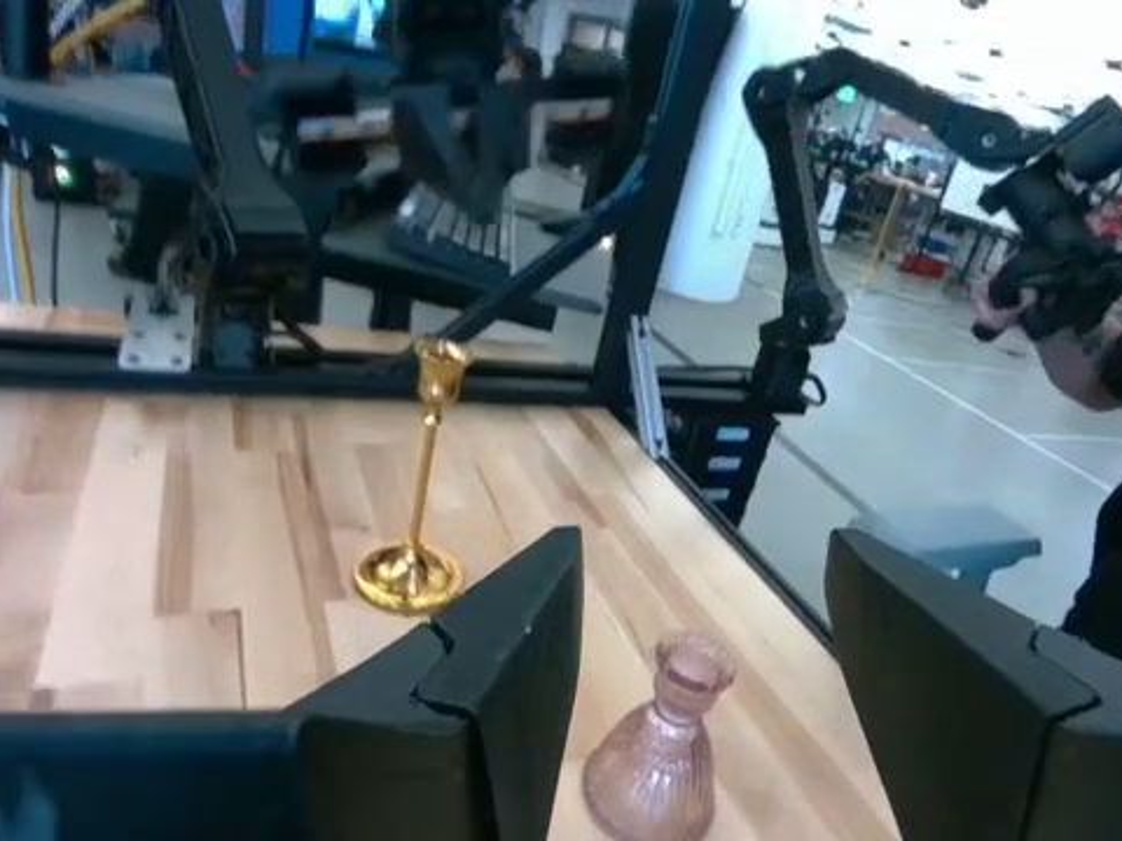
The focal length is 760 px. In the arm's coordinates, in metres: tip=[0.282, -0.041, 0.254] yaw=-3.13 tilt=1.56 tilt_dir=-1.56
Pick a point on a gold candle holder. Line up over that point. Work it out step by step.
Gold candle holder: pixel (407, 575)
Where the gripper would land: below the image
Offset right in the image ≈ -0.117 m
Offset up in the image ≈ 0.316 m
Image right, in the arm's axes = (cos(yaw), sin(yaw)) = (cos(-3.13), sin(-3.13)) = (-1.000, -0.012)
Image up, in the arm's axes = (-sin(yaw), cos(yaw)) = (0.012, -1.000)
Move = offset right × image right + offset up × image up = -0.117 × (-1.000, -0.012) + 0.316 × (0.012, -1.000) = (0.121, -0.315) m
New position = tip + move = (0.282, -0.041) + (0.121, -0.315) = (0.403, -0.356) m
Distance to move = √(0.121² + (-0.315)²) = 0.337 m
Lined up to begin with (within 0.02 m)? 0.337 ≥ 0.02, so no
